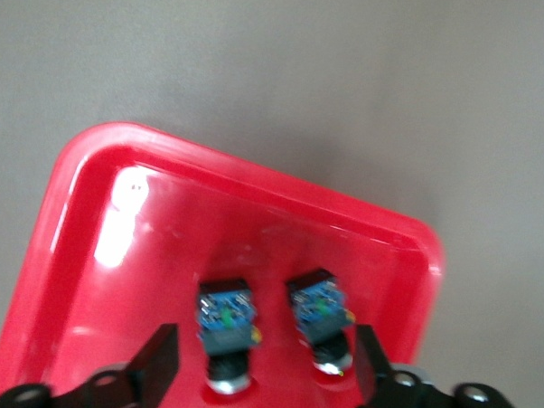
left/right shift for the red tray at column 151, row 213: 78 mm left
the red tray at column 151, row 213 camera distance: 225 mm
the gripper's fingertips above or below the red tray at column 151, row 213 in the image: below
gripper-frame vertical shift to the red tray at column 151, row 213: 50 mm up
